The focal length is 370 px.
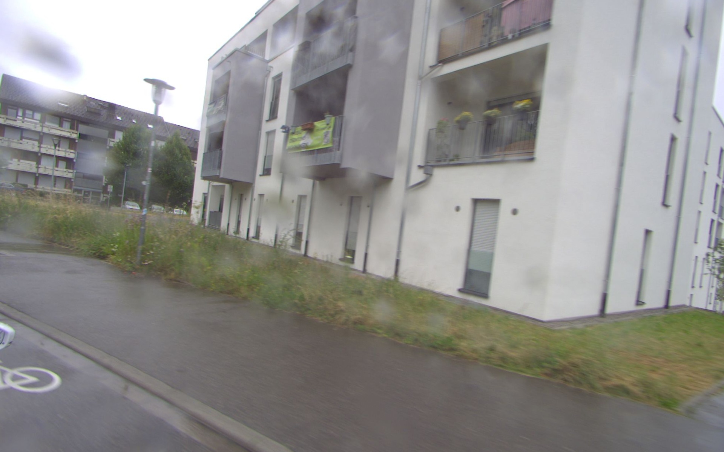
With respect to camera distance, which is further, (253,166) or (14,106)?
(14,106)

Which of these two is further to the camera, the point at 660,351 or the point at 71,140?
the point at 71,140

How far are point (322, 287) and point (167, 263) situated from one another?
401 cm

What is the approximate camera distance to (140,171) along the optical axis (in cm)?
5172

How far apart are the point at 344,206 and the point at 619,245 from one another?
8839 mm

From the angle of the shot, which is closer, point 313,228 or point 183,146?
point 313,228

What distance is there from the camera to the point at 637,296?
39.3ft

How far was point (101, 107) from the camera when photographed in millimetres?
58714

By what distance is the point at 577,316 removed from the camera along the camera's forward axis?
9.15 meters

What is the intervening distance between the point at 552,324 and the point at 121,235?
10.6m

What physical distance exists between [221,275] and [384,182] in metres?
6.44

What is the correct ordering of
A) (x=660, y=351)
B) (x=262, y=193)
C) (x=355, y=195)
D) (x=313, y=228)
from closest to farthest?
(x=660, y=351)
(x=355, y=195)
(x=313, y=228)
(x=262, y=193)

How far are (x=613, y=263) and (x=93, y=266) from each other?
1298 cm

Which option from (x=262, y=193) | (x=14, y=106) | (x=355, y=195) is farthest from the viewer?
(x=14, y=106)

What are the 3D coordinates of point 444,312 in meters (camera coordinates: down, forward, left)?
(1.44, 7.32, -1.58)

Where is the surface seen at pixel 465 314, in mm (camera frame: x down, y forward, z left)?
(1463, 7180, -1966)

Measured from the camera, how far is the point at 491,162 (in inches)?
369

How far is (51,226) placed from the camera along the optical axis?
10828 mm

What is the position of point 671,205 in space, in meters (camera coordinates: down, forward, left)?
(-1.07, 13.46, -11.12)

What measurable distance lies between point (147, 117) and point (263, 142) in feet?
181

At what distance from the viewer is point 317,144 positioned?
12188 millimetres

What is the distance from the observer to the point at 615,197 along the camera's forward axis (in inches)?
393

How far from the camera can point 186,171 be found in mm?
56774
